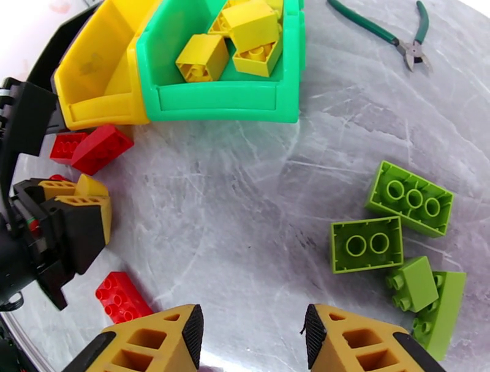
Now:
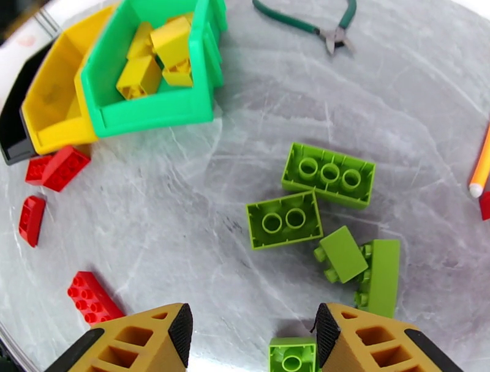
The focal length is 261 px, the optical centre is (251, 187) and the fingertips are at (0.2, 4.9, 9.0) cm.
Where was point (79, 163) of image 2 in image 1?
[119, 146]
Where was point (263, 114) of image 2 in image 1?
[344, 122]
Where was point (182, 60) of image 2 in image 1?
[257, 46]
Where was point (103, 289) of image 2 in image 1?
[139, 294]
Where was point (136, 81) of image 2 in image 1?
[202, 61]
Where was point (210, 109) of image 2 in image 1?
[297, 109]
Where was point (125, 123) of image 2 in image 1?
[187, 108]
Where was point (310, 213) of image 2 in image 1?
[392, 239]
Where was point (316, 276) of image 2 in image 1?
[383, 300]
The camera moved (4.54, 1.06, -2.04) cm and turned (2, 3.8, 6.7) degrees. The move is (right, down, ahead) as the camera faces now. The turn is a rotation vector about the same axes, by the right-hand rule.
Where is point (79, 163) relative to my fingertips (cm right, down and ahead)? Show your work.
In image 1: (119, 146)
Lens distortion: too large to triangulate
Estimated depth ≈ 23.7 cm
Right of the camera ≈ -19.1 cm
Down from the camera ≈ -2.7 cm
From the fingertips = (right, down, depth) - fingertips = (-19.1, -2.7, 23.7) - (0.2, 4.9, 9.0) = (-19.3, -7.6, 14.7) cm
Between the fingers? no
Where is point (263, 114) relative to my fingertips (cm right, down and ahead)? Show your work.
In image 1: (344, 122)
Lens distortion: too large to triangulate
Estimated depth ≈ 22.0 cm
Right of the camera ≈ 1.0 cm
Down from the camera ≈ -6.4 cm
From the fingertips = (right, down, depth) - fingertips = (1.0, -6.4, 22.0) - (0.2, 4.9, 9.0) = (0.8, -11.3, 13.0) cm
Between the fingers? no
